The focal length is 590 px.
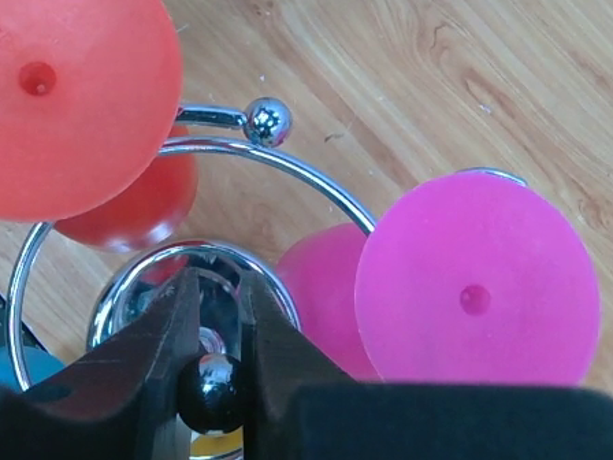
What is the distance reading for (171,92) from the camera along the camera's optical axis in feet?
0.480

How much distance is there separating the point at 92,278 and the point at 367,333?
0.882ft

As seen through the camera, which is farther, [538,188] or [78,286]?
[538,188]

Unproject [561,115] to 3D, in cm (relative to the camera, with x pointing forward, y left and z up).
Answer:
(46.5, -19.2, 8.7)

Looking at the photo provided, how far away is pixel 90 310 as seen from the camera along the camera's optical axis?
382 mm

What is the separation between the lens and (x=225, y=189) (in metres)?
0.409

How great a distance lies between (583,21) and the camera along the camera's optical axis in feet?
1.568

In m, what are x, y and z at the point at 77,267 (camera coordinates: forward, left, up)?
(0.384, 0.155, -0.025)

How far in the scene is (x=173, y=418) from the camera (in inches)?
3.61

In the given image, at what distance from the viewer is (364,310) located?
17.1 centimetres

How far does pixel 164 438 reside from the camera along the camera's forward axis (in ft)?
0.272

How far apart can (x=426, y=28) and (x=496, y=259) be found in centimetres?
31.8

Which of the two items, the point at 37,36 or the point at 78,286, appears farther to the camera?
the point at 78,286

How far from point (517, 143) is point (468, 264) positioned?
30.7cm

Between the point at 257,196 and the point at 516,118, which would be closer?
the point at 257,196

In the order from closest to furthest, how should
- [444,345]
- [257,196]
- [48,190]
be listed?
1. [48,190]
2. [444,345]
3. [257,196]

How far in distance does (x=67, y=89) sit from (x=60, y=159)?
1.8 centimetres

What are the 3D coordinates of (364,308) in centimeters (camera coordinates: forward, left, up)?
(17.1, -1.6, -2.2)

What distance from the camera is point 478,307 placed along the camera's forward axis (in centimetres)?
18.0

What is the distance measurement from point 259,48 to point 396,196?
146mm

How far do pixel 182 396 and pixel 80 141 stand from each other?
73mm

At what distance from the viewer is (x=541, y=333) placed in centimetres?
18.0

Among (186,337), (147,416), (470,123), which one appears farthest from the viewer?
(470,123)
